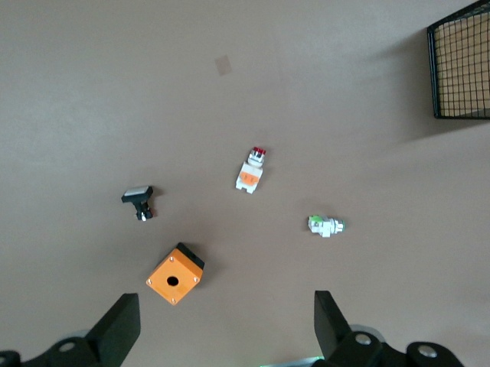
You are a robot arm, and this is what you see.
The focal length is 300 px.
Ignore everything else; how wide is the orange box? Give it in mm.
Answer: Measured across, the orange box comes to 98 mm.
